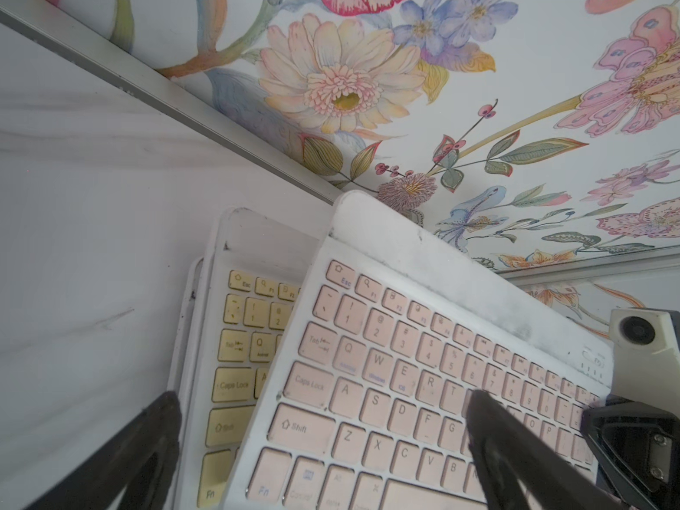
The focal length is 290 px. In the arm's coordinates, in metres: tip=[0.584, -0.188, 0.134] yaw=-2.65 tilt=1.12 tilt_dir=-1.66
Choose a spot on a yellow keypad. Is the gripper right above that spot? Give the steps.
Yellow keypad: at (241, 350)
Where the gripper would land: (271, 402)
Offset right in the image ≈ 0.010 m (measured in the arm's xy plane; from this camera angle, the point appears left of the landing spot)
Offset up in the image ≈ 0.019 m
Image right, in the arm's axes = (cos(yaw), sin(yaw)) = (cos(-2.65), sin(-2.65)) = (-0.882, -0.472)
Image up, in the arm's axes = (-sin(yaw), cos(yaw)) = (0.472, -0.882)
Move = offset right * image right + offset up * image up = 0.010 * (-0.882, -0.472) + 0.019 * (0.472, -0.882) = (0.000, -0.021) m
Goal = tip + move = (0.584, -0.188) + (0.000, -0.021) = (0.584, -0.209) m
Length of the move = sqrt(0.000^2 + (-0.021)^2) = 0.021 m
Lined up (within 0.02 m)? 0.021 >= 0.02, so no
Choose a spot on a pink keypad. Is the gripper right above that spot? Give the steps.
Pink keypad: at (408, 372)
Where the gripper would land: (271, 402)
Offset right in the image ≈ 0.060 m
Offset up in the image ≈ 0.009 m
Image right, in the arm's axes = (cos(yaw), sin(yaw)) = (cos(-2.65), sin(-2.65)) = (-0.882, -0.472)
Image up, in the arm's axes = (-sin(yaw), cos(yaw)) = (0.472, -0.882)
Move = offset right * image right + offset up * image up = 0.060 * (-0.882, -0.472) + 0.009 * (0.472, -0.882) = (-0.049, -0.036) m
Goal = tip + move = (0.584, -0.188) + (-0.049, -0.036) = (0.535, -0.224) m
Length of the move = sqrt((-0.049)^2 + (-0.036)^2) = 0.061 m
Lined up (within 0.02 m)? 0.061 >= 0.02, so no
